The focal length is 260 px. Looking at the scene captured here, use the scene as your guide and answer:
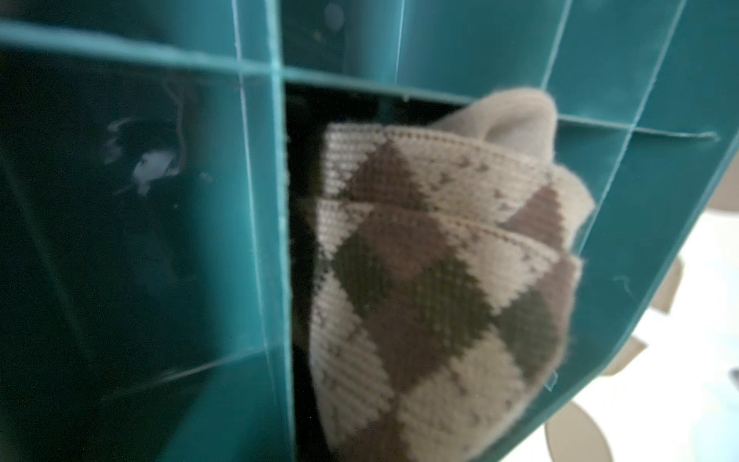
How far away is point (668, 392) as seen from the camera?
10.12 inches

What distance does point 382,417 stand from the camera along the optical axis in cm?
6.3

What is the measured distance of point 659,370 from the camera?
26.3cm

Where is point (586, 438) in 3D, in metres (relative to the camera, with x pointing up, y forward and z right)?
(-0.235, 0.303, 0.245)

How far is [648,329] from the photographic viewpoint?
0.271 meters

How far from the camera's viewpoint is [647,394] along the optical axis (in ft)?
0.877

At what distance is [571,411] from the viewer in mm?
315

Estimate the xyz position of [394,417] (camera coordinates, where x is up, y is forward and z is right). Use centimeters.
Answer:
(-4.5, 6.5, 0.5)

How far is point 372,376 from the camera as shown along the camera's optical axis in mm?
66

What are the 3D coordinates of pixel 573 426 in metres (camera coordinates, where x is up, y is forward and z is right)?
(-0.228, 0.313, 0.238)

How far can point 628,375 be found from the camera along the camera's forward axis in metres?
0.280

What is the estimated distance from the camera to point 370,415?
67 mm
